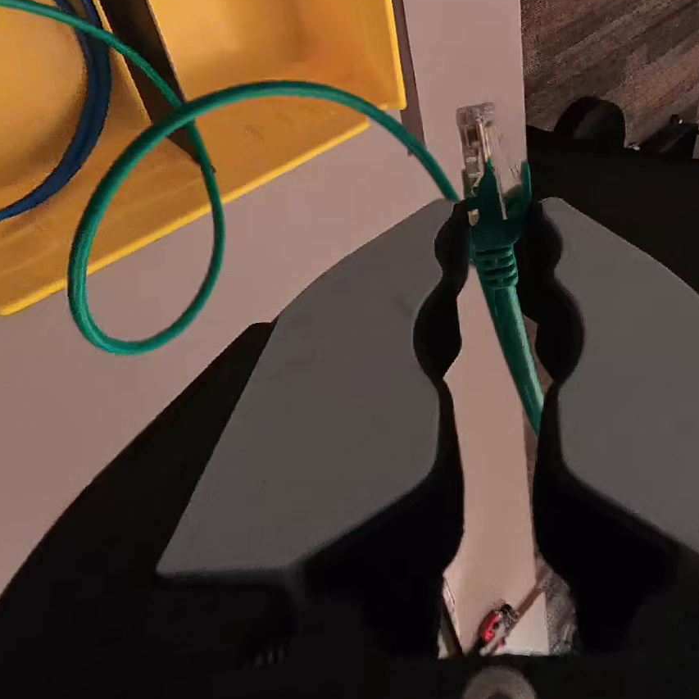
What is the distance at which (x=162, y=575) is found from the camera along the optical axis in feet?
0.242

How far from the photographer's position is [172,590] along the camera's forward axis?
7.2cm

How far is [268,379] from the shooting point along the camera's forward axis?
3.66 inches

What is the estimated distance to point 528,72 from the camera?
5.695 ft

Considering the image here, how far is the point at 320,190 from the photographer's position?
60.6cm

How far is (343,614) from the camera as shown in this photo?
0.066 metres

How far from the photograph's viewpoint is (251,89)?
407 millimetres

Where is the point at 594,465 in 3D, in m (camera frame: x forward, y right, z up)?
(0.073, 0.028, -0.013)

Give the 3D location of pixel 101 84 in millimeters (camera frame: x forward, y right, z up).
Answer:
(438, -148, 169)

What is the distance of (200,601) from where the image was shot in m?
0.071

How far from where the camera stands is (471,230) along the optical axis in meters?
0.131
